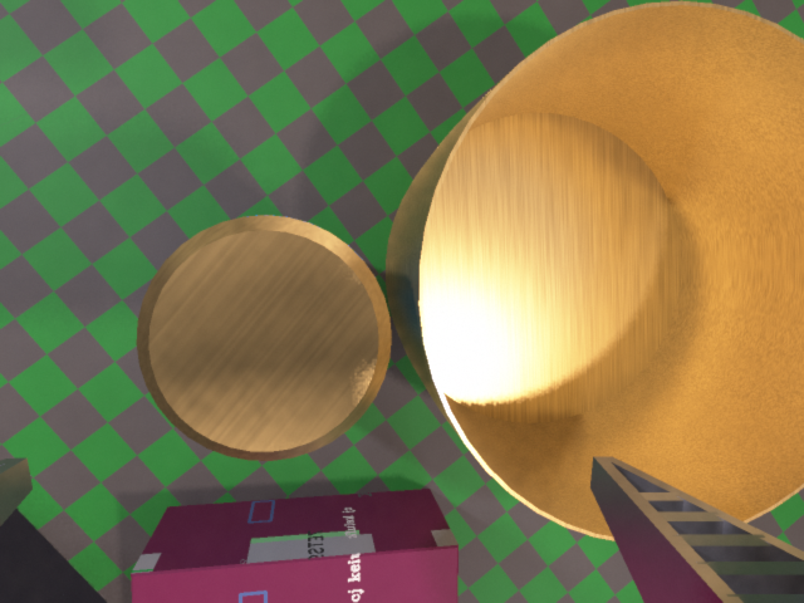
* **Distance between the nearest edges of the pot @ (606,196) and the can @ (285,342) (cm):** 1
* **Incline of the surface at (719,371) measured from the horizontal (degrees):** 86
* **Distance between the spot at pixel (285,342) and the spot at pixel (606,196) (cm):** 20
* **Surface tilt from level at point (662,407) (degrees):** 86
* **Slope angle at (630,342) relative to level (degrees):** 0
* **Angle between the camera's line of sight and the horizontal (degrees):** 79
